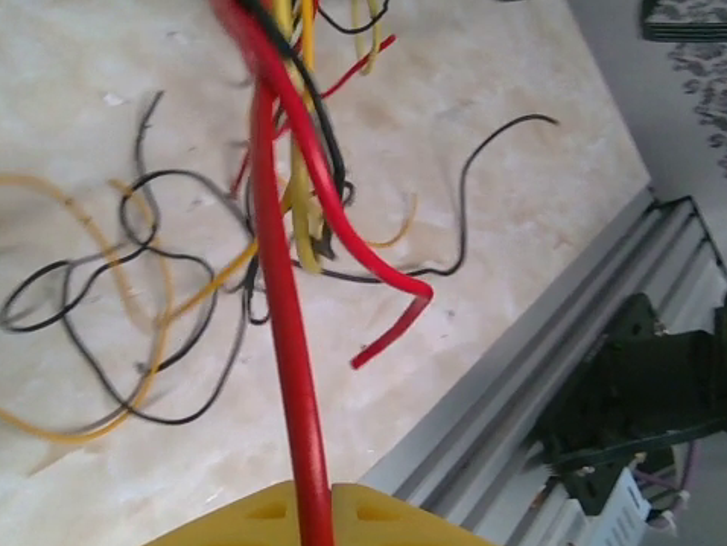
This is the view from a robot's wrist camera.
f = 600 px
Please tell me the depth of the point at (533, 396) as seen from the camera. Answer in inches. 14.6 inches
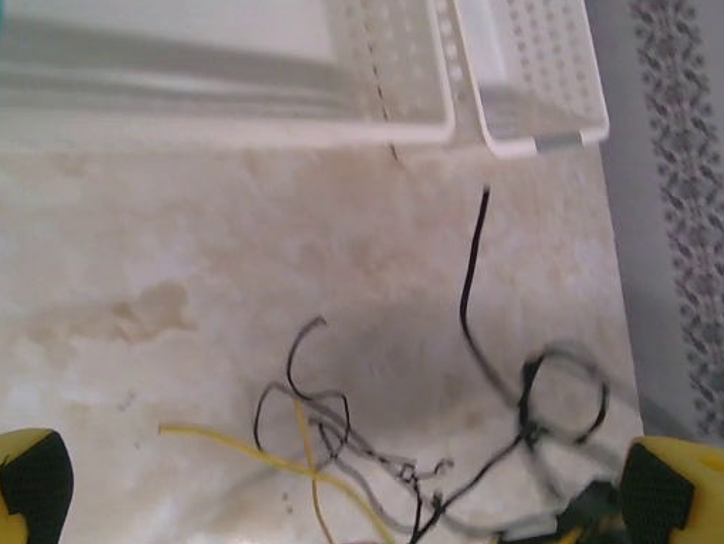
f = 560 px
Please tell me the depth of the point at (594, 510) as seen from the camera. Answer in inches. 9.9 inches
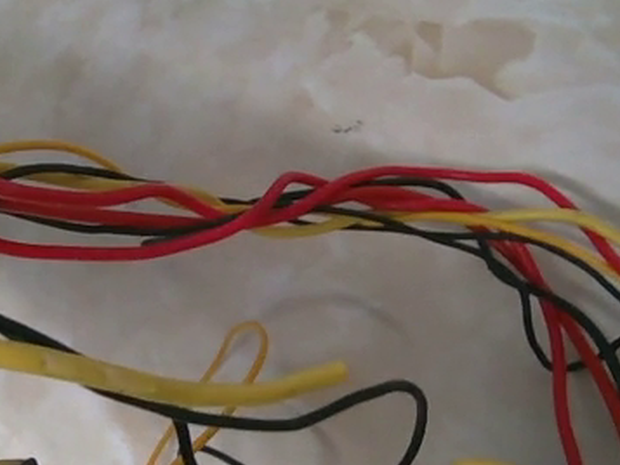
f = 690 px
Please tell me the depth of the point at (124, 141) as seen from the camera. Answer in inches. 10.4 inches
